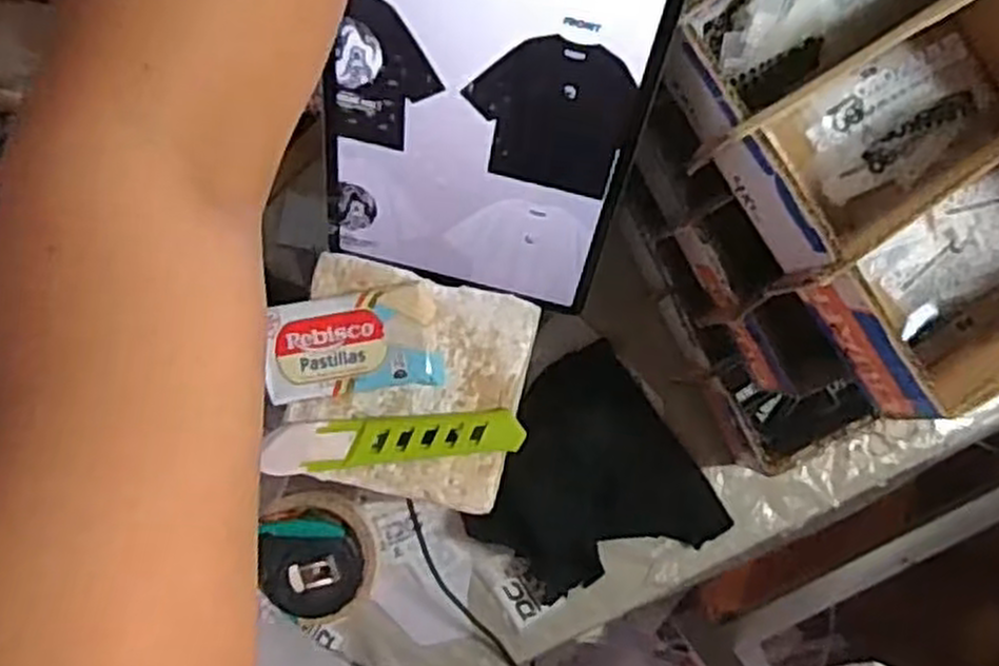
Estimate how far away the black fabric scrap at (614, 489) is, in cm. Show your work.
Opposite edges: (559, 358), (699, 549)
Physical size ≈ 16.9 cm
Apparent size = √((699 − 559)² + (549 − 358)²) = 237 px
Focal length ≈ 840 px
Distance = focal length × physical size ÷ apparent size = 840 × 16.9 ÷ 237 = 59.9 cm
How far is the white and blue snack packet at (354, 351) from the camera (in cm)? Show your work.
Opposite edges: (266, 354), (433, 333)
Physical size ≈ 10.0 cm
Apparent size = √((433 − 266)² + (354 − 333)²) = 168 px
Distance = focal length × physical size ÷ apparent size = 840 × 10.0 ÷ 168 = 50.0 cm
